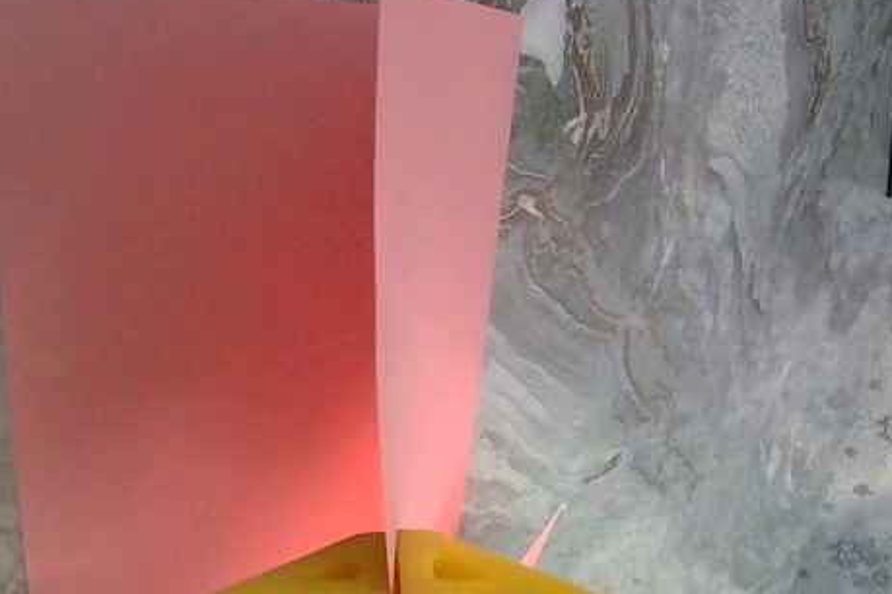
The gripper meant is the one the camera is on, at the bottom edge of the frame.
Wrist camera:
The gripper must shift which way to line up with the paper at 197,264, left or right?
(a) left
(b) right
a
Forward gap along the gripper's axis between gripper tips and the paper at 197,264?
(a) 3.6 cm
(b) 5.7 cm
a
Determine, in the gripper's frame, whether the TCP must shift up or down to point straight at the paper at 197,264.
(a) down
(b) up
b
